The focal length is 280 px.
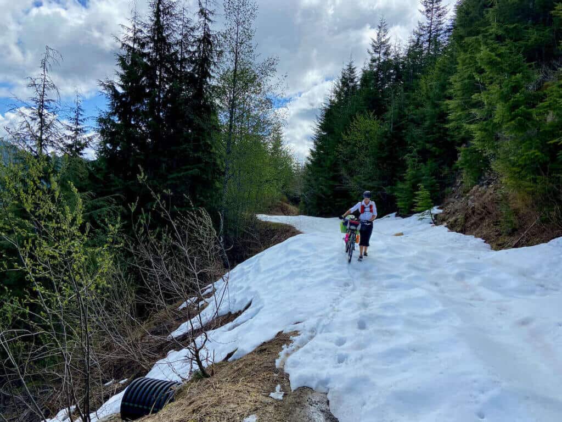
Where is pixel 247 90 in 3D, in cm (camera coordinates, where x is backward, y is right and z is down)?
(-1505, -176, -638)

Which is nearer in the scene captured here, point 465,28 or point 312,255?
point 312,255

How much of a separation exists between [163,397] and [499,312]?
5463mm

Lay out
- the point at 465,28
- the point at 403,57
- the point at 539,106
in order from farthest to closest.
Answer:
the point at 403,57 > the point at 465,28 > the point at 539,106

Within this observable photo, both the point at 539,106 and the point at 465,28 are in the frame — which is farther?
the point at 465,28

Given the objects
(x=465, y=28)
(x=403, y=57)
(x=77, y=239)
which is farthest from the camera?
(x=403, y=57)

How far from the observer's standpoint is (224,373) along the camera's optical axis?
4203 mm

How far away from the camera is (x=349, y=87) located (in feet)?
96.6

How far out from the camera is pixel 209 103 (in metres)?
15.2

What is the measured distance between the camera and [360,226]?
7.54 m

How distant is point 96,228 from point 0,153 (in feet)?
20.9

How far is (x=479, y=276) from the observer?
623 centimetres

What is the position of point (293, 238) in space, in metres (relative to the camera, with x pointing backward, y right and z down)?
(-10.37, 0.45, 1.01)

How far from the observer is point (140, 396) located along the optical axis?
12.9ft

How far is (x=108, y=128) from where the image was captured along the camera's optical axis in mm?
13742

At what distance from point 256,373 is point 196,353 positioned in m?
0.89

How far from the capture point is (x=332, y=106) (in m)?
28.6

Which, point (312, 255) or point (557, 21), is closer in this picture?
point (312, 255)

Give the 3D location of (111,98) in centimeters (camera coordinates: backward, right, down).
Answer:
(-1402, -836, -554)

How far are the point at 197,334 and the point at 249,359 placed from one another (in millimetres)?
3098

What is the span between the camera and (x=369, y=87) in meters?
25.7

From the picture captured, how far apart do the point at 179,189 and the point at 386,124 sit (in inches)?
600

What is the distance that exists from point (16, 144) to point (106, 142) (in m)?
5.96
